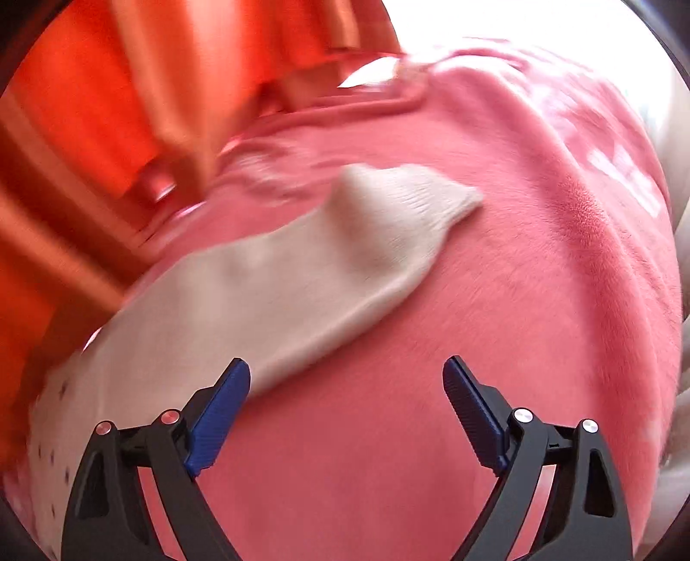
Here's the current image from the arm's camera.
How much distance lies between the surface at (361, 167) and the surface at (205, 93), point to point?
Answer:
approx 23.9cm
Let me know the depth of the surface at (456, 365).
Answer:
The camera is 9.6cm from the surface at (456, 365).
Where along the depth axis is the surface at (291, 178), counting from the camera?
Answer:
Around 27.0cm.
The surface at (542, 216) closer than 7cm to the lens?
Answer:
no
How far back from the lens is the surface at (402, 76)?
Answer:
Its depth is about 34.3cm.
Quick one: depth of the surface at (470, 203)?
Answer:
Looks like 18.9cm.
